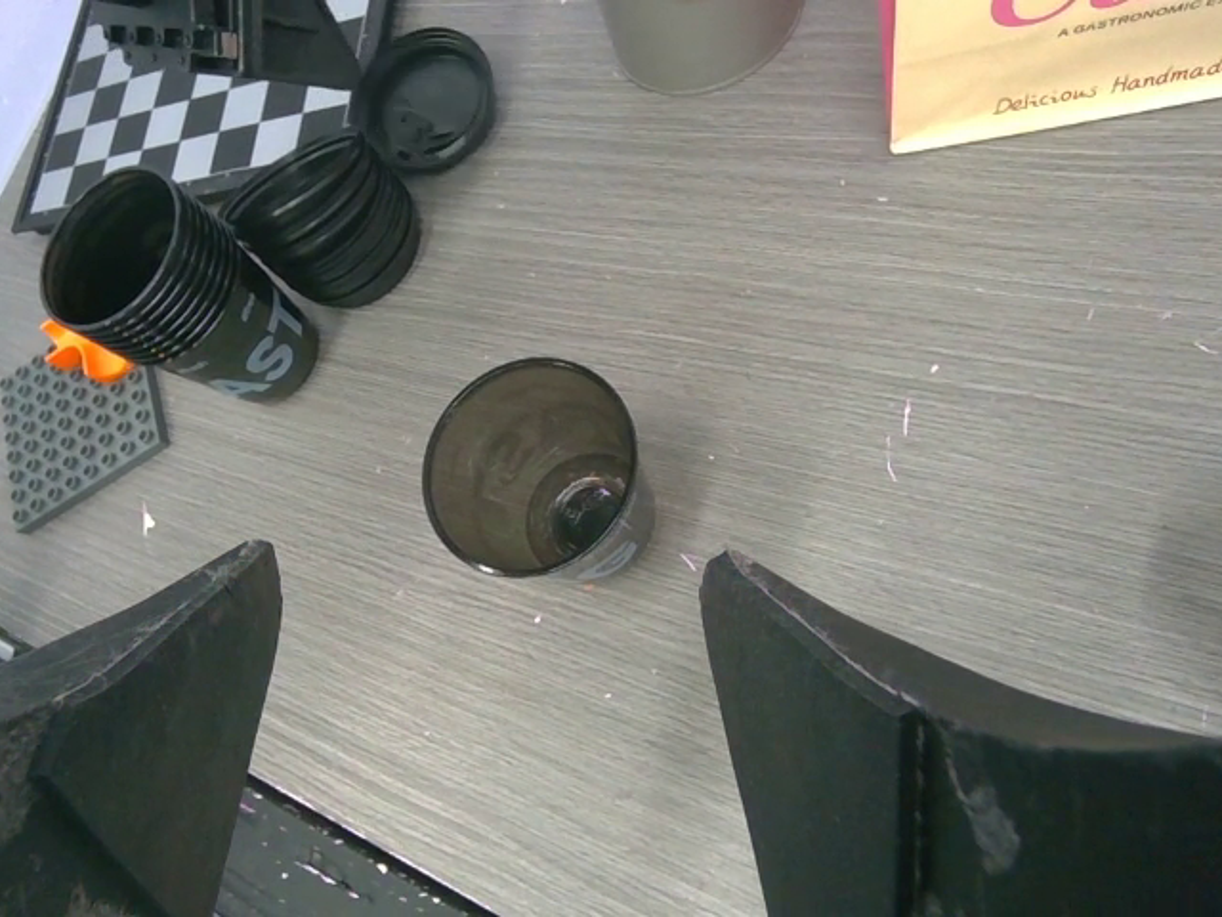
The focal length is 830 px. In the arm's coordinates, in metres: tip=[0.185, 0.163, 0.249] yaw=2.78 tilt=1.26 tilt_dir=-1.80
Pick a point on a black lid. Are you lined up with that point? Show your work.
Black lid: pixel (422, 100)
Spot straight below the gripper: (713, 690)
Offset right in the image ≈ -0.144 m
Offset up in the image ≈ 0.364 m
Image right, in the arm's axes = (cos(yaw), sin(yaw)) = (cos(2.78), sin(2.78)) = (-0.935, 0.354)
Image up, in the arm's axes = (-sin(yaw), cos(yaw)) = (-0.354, -0.935)
Move = offset right * image right + offset up * image up = -0.144 * (-0.935, 0.354) + 0.364 * (-0.354, -0.935) = (0.006, -0.391) m
Target = tip + move = (0.185, 0.163) + (0.006, -0.391) = (0.191, -0.228) m
Length of the move = sqrt(0.006^2 + (-0.391)^2) = 0.391 m
Lined up (within 0.02 m)? 0.391 >= 0.02, so no
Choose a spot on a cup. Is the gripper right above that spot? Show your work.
Cup: pixel (541, 505)
Spot straight below the gripper: (713, 690)
Offset right in the image ≈ -0.070 m
Offset up in the image ≈ 0.087 m
Image right, in the arm's axes = (cos(yaw), sin(yaw)) = (cos(2.78), sin(2.78)) = (-0.935, 0.354)
Image up, in the arm's axes = (-sin(yaw), cos(yaw)) = (-0.354, -0.935)
Move = offset right * image right + offset up * image up = -0.070 * (-0.935, 0.354) + 0.087 * (-0.354, -0.935) = (0.035, -0.106) m
Target = tip + move = (0.185, 0.163) + (0.035, -0.106) = (0.220, 0.057) m
Length of the move = sqrt(0.035^2 + (-0.106)^2) = 0.112 m
Lined up (within 0.02 m)? 0.112 >= 0.02, so no
